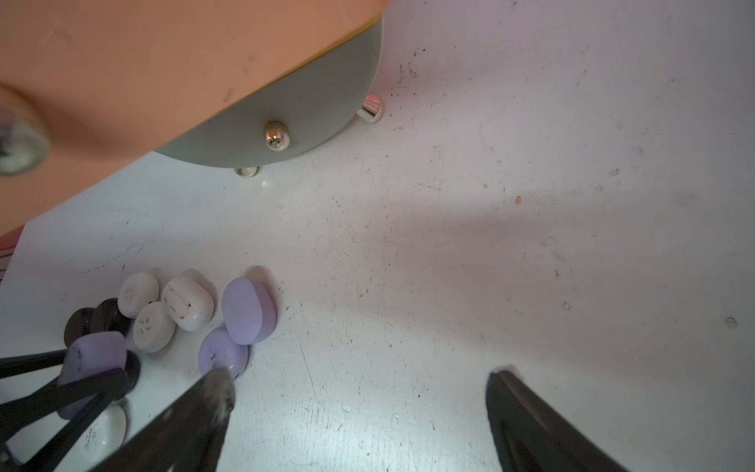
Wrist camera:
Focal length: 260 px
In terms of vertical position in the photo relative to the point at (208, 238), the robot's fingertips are further down.
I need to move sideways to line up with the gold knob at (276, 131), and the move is 7.9cm to the left.
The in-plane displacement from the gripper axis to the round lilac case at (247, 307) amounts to 10.8cm to the left and 7.4cm down.
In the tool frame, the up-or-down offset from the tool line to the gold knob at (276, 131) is 6.0cm up.
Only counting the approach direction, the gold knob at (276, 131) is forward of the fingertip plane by 18.1cm.
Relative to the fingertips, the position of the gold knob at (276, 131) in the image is higher.
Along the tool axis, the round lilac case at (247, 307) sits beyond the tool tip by 12.5cm.
